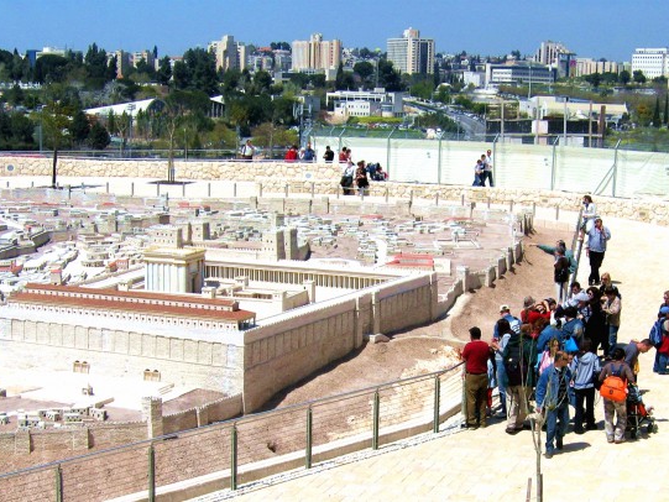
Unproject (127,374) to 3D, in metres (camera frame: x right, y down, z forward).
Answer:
(-3.29, 1.96, 18.99)

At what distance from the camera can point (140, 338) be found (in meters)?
19.0

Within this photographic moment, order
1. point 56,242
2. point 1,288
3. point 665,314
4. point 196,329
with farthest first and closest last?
point 56,242, point 1,288, point 196,329, point 665,314

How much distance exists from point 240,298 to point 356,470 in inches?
388

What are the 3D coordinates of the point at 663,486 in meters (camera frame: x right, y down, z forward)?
(3.24, 2.32, 11.74)

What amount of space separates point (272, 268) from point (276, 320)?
5609 millimetres

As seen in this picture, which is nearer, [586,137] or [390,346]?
[390,346]

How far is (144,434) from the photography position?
1594 centimetres

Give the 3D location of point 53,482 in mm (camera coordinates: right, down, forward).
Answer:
(-2776, 2293, 11796)

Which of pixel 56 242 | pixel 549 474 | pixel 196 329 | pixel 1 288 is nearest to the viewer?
pixel 549 474

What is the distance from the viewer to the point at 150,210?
36827mm

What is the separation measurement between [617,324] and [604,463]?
416 cm

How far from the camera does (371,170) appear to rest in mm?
40841

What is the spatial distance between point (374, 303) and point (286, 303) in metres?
1.65

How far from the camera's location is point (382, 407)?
49.5 ft

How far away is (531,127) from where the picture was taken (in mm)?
52228

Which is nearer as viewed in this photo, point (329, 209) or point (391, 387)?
point (391, 387)

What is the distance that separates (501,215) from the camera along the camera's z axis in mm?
34862

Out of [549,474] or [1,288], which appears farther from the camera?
[1,288]

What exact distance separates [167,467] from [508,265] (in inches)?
610

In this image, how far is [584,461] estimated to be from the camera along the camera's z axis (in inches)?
486

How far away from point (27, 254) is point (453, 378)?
18.2m

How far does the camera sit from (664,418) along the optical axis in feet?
45.0
